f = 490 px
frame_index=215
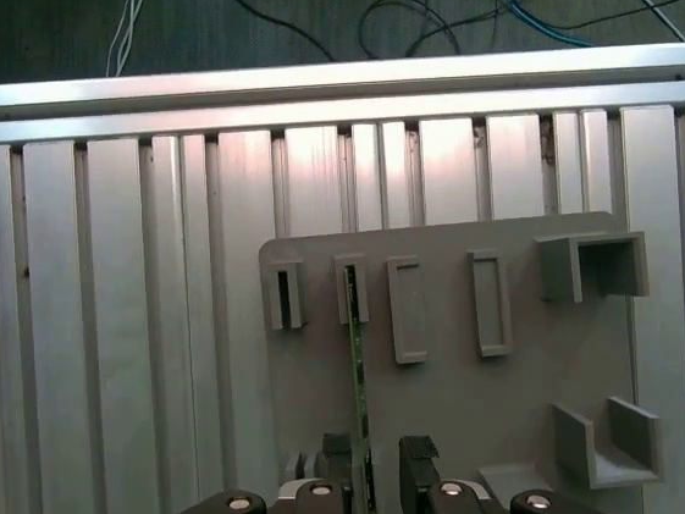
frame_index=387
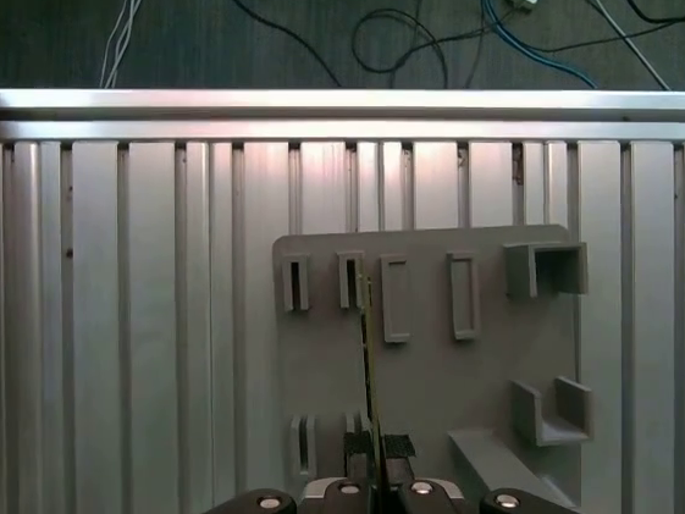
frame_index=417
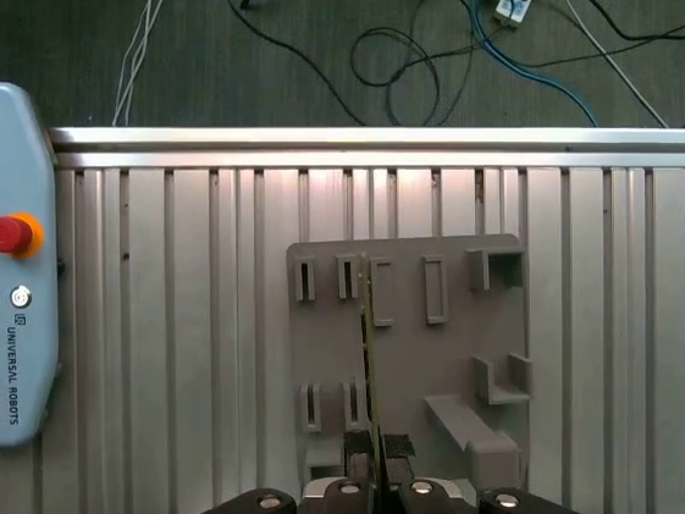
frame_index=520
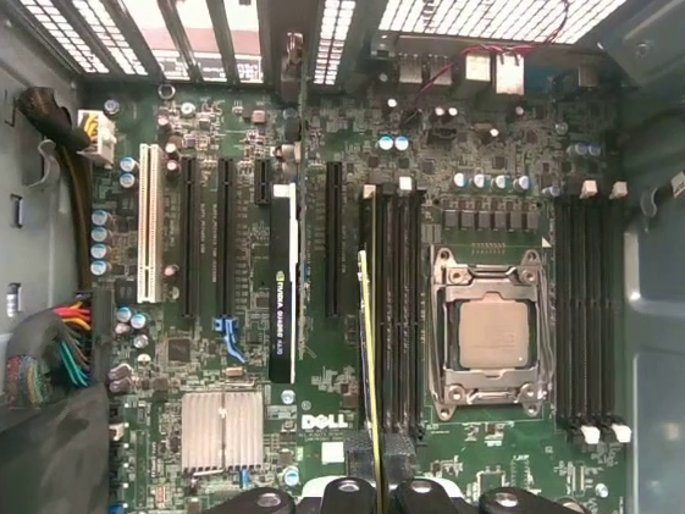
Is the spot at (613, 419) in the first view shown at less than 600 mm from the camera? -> Yes
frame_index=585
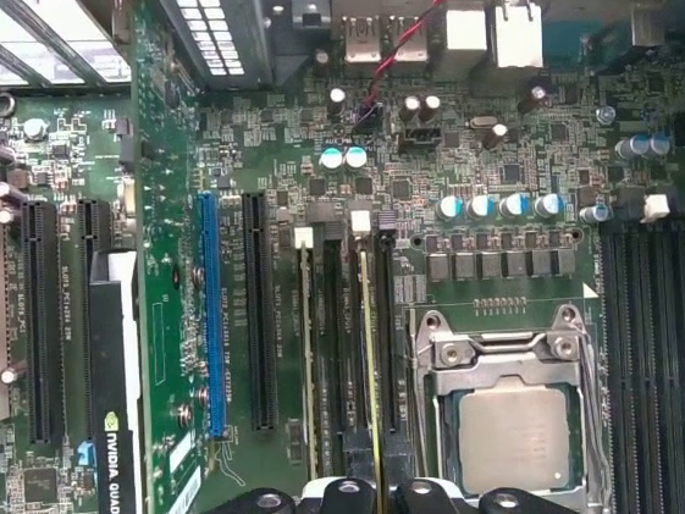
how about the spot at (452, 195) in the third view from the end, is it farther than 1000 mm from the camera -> No
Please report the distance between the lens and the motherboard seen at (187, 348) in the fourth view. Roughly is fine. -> It's roughly 273 mm from the lens.
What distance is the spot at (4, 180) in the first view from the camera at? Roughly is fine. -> 291 mm.
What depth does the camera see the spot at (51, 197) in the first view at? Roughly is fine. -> Estimated at 290 mm.
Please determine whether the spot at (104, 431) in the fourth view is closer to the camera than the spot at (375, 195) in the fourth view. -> Yes
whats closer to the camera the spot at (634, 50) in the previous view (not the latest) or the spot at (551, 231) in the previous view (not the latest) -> It looks like the spot at (634, 50) in the previous view (not the latest) is nearer.
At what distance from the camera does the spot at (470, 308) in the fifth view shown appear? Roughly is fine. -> Depth: 195 mm.
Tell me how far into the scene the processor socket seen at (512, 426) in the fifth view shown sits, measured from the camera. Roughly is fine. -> 186 mm.
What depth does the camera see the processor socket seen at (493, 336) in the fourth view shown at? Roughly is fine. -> Its depth is about 288 mm.
